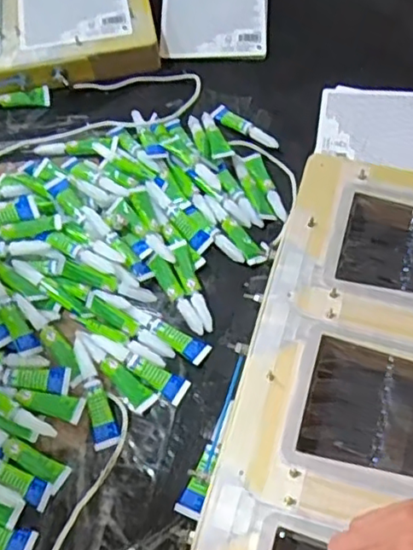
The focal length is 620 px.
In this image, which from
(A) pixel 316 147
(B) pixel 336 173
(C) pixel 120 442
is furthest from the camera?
(A) pixel 316 147

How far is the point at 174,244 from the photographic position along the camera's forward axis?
20.93 inches

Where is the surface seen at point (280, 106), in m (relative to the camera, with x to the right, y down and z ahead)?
(0.075, -0.172, 0.621)

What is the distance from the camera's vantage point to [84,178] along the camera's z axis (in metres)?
0.561

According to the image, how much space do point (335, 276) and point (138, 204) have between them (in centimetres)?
18.5

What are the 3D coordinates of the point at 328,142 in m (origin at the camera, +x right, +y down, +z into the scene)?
(0.117, -0.127, 0.586)

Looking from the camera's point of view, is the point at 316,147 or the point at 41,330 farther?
the point at 316,147

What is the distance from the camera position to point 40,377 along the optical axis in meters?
0.479

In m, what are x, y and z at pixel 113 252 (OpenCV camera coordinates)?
(-0.076, -0.018, 0.510)

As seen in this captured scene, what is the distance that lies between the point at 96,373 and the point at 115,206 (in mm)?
147

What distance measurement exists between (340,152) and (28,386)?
0.345 metres

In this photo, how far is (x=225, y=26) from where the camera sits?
0.665m

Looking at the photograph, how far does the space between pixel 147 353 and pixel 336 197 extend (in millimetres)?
202

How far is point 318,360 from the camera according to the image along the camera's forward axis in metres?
0.453

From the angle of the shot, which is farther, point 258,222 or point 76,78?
point 76,78

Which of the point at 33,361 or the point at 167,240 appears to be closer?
the point at 33,361

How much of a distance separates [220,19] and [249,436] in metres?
0.466

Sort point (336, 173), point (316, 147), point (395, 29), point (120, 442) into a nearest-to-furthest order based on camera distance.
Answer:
point (120, 442) < point (336, 173) < point (316, 147) < point (395, 29)

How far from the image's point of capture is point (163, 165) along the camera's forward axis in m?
0.573

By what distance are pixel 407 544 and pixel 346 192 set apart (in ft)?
0.940

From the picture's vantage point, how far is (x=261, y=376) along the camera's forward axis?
44.5 centimetres

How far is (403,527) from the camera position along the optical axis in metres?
0.335

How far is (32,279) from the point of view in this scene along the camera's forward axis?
1.667 ft
